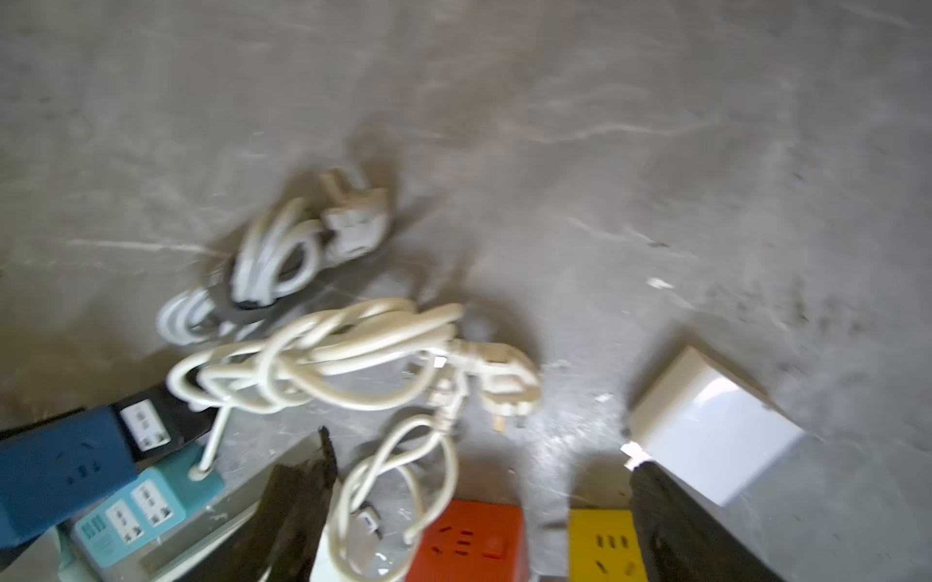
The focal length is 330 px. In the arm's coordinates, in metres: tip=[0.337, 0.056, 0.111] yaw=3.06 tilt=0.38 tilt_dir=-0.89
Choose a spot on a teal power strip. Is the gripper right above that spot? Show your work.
Teal power strip: at (157, 502)
Spot straight below the gripper: (515, 369)
Gap right in the picture ≈ -0.286 m
Gap up in the picture ≈ -0.141 m
Picture right, in the arm's axes = (cos(yaw), sin(yaw)) = (cos(3.06), sin(3.06)) = (-0.997, 0.082)
Picture up, in the arm's axes = (-sin(yaw), cos(yaw)) = (-0.082, -0.997)
Move = gap right × picture right + gap up × picture up = -0.286 × (-0.997, 0.082) + (-0.141) × (-0.082, -0.997) = (0.297, 0.117) m
New position = tip + move = (0.337, 0.056) + (0.297, 0.117) = (0.634, 0.173) m
Distance to move = √(0.297² + 0.117²) = 0.319 m
Lined up (within 0.02 m)? 0.319 ≥ 0.02, so no
